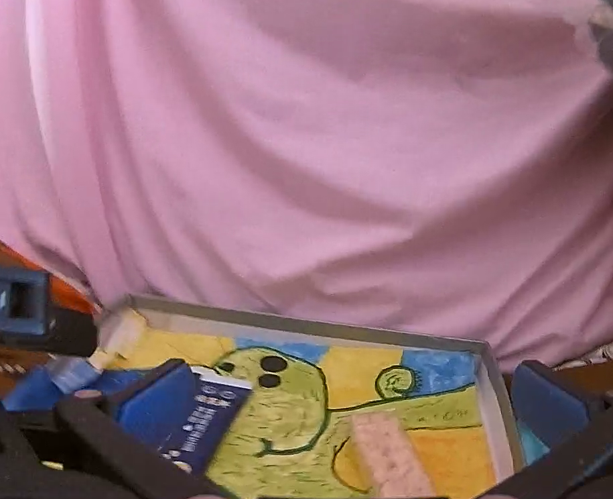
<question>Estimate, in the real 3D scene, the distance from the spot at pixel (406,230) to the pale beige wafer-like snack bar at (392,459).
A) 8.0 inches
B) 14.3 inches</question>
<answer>A)</answer>
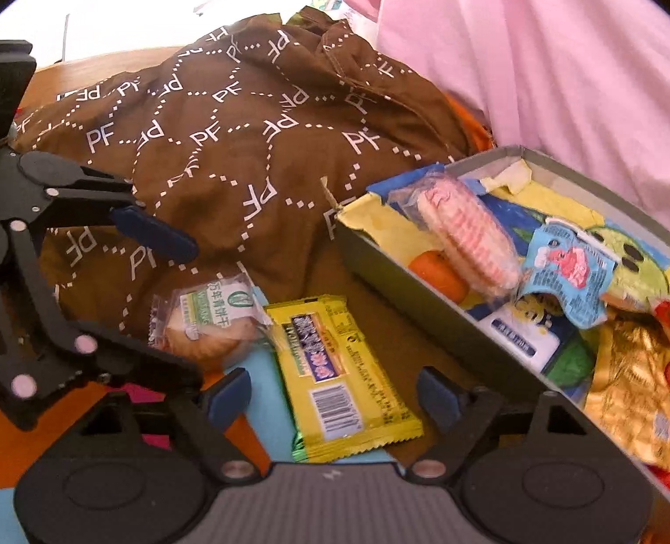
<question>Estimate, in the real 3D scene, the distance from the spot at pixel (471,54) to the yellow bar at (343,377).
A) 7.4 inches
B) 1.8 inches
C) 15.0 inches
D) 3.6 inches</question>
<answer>C)</answer>
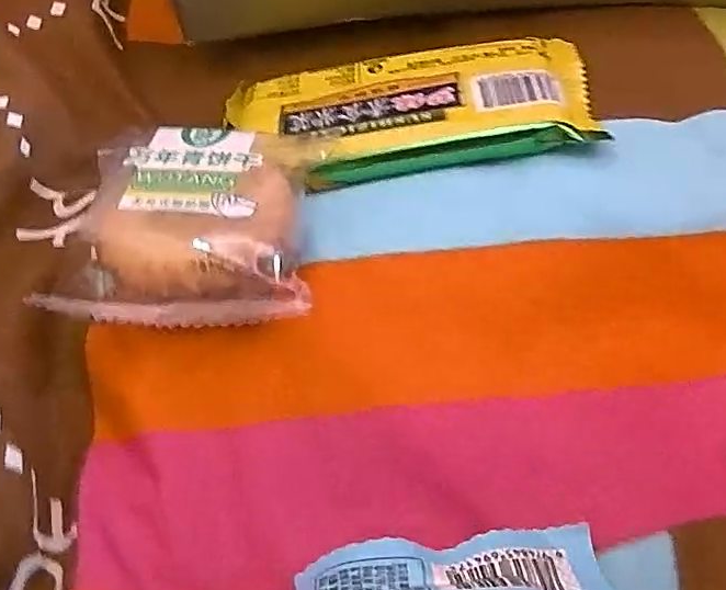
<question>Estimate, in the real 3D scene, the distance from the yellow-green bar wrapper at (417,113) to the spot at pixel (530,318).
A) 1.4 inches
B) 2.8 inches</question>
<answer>B)</answer>
